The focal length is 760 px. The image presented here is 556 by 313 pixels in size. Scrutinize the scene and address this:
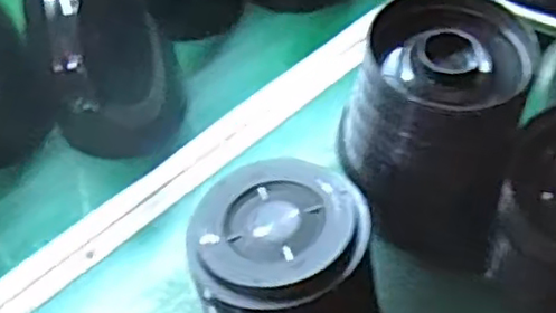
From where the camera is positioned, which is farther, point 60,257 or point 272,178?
point 60,257

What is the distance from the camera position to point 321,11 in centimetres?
86.3

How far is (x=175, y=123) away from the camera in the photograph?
0.80 meters

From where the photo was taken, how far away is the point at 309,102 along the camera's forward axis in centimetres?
77.0

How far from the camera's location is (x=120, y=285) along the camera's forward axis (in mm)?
668

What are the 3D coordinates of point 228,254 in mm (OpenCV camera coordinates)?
(-31, 63, 512)

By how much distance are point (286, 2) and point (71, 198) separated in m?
0.31

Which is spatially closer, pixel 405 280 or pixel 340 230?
pixel 340 230

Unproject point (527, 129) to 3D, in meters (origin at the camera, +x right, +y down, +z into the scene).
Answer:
(0.184, -0.020, 0.553)

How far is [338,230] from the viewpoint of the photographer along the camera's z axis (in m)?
0.51

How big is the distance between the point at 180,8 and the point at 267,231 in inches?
13.13

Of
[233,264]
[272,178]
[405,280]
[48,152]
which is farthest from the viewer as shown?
[48,152]

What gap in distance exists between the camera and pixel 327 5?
0.86m

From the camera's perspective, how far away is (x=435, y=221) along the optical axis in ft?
2.01

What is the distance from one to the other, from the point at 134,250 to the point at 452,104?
0.32m

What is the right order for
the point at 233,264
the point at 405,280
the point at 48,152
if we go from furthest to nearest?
the point at 48,152
the point at 405,280
the point at 233,264

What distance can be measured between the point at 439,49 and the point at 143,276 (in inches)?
12.43

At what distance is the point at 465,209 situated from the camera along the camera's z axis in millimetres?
597

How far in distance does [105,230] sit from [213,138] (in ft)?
0.44

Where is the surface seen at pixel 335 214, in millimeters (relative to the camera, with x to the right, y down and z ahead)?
(39, 38, 517)

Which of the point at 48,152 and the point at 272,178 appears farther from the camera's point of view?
the point at 48,152

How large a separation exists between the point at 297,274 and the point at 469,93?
7.22 inches

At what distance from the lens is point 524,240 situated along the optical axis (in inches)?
22.29
